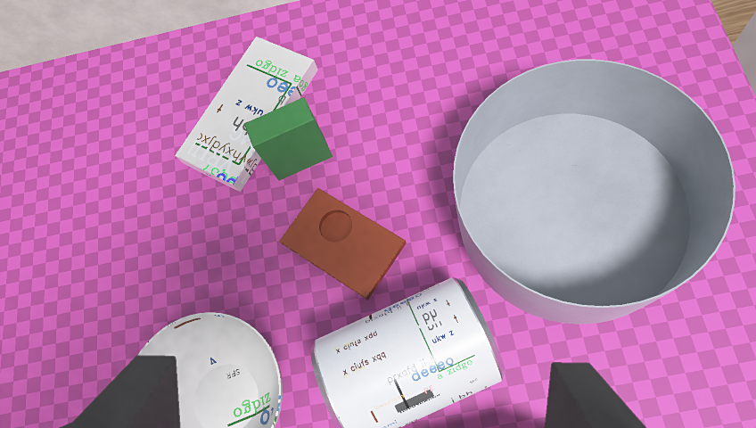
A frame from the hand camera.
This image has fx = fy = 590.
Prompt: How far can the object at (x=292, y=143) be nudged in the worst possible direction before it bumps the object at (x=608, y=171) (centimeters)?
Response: 11

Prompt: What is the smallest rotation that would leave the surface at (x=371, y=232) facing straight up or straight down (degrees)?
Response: 0

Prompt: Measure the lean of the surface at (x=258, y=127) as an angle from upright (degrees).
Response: 90

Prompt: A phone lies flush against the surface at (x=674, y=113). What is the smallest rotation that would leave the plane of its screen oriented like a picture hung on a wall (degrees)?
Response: 2

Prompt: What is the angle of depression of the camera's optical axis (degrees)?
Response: 68

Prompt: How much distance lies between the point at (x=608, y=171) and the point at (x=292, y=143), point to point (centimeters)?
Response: 24

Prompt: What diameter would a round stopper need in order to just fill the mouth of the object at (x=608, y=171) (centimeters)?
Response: 17

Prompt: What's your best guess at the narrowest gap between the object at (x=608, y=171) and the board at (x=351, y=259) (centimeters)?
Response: 4

